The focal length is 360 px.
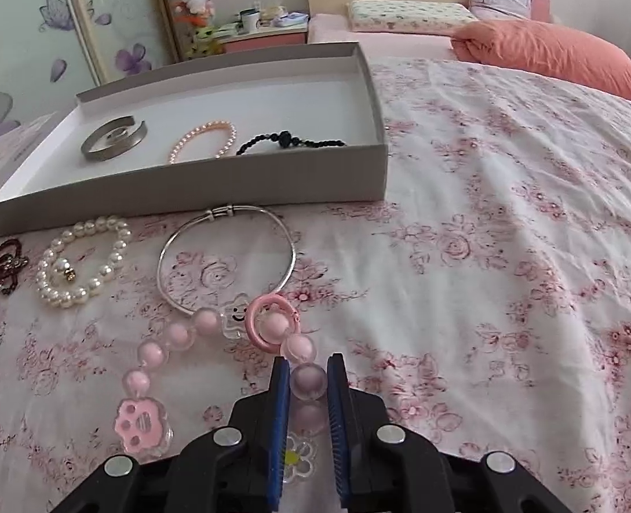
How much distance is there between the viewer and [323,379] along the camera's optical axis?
0.387 feet

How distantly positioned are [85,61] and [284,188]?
1.60 meters

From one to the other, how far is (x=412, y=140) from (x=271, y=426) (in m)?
0.21

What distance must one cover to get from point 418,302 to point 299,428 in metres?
0.07

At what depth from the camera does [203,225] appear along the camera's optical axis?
0.19m

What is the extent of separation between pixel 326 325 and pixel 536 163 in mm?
188

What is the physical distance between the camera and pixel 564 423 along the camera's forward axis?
0.10 metres

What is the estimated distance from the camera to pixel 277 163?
6.60 inches

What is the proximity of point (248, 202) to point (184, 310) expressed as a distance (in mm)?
69

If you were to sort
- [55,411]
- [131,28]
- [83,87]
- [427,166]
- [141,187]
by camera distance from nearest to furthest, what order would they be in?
1. [55,411]
2. [141,187]
3. [427,166]
4. [83,87]
5. [131,28]

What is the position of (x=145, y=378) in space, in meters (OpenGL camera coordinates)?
(-0.067, -0.047, -0.123)

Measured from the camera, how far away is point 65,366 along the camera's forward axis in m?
0.13

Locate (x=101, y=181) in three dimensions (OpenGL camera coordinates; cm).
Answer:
(-12.1, 4.4, -17.3)

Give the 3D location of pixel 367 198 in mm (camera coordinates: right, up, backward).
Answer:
(27, 30, -185)

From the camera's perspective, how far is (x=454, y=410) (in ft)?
0.37

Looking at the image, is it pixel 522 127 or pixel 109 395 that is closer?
pixel 109 395

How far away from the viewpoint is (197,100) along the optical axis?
305 mm

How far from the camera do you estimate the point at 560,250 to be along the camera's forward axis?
15.7 centimetres

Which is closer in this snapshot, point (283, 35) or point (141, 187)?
point (141, 187)

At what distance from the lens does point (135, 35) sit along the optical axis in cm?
146.8

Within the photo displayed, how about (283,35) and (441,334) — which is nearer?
(441,334)

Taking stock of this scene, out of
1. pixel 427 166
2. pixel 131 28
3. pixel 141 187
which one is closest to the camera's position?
pixel 141 187

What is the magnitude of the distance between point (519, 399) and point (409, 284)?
0.07 m
